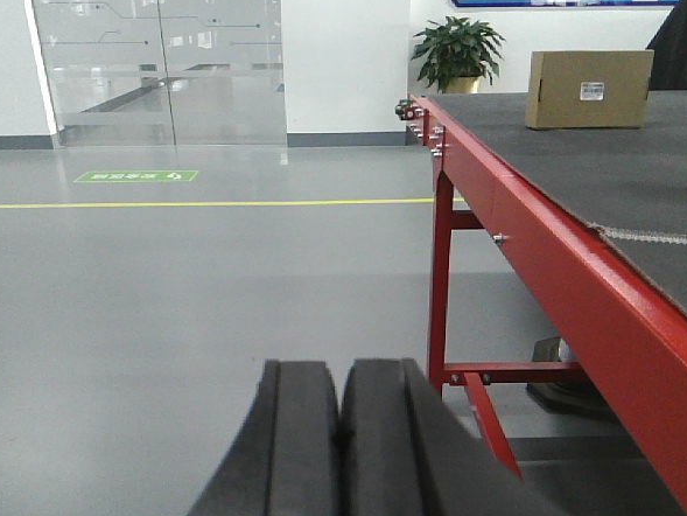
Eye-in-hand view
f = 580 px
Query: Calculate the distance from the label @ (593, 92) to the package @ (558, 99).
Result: 0.06 metres
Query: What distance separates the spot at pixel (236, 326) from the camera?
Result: 1.94 metres
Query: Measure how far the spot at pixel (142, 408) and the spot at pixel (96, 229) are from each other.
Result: 1.51 metres
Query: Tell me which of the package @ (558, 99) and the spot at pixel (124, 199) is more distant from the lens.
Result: The spot at pixel (124, 199)
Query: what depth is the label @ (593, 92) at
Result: 1.13 metres
